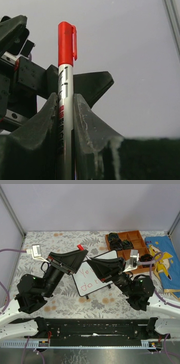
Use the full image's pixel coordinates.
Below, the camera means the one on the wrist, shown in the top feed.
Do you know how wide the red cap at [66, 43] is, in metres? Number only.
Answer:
0.014
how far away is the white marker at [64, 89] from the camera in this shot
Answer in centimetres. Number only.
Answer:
13.9
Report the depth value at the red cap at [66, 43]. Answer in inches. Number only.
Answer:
6.3
